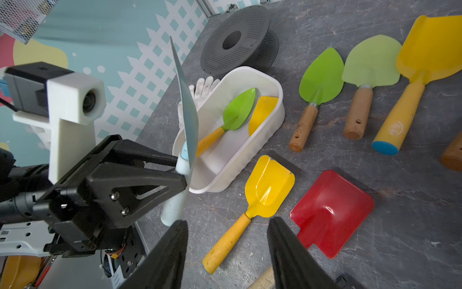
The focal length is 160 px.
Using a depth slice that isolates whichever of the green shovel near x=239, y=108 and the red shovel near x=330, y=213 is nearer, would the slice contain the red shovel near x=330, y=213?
yes
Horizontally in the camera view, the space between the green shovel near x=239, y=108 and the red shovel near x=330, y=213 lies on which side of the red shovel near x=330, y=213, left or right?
left
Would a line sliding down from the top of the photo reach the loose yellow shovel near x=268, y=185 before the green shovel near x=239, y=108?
no
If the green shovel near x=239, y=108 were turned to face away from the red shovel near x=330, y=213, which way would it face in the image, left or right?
left
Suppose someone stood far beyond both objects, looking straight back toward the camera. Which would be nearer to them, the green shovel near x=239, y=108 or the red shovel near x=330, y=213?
the green shovel
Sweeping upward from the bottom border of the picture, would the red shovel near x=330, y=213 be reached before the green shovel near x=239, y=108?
yes
